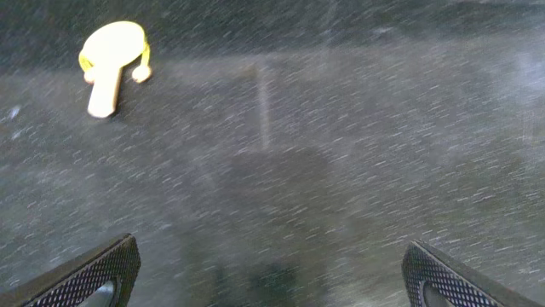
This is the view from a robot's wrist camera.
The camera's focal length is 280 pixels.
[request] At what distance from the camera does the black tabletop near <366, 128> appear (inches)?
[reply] Around 8.8in.
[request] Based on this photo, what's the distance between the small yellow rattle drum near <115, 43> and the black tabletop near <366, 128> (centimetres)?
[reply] Around 23.2cm.
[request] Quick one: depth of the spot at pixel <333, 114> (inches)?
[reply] Around 9.0in.
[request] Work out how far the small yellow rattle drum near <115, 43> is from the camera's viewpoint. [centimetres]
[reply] Around 24.8cm.
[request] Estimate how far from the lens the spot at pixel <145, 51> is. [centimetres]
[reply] Around 25.6cm.
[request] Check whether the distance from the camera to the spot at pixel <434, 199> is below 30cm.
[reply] Yep.
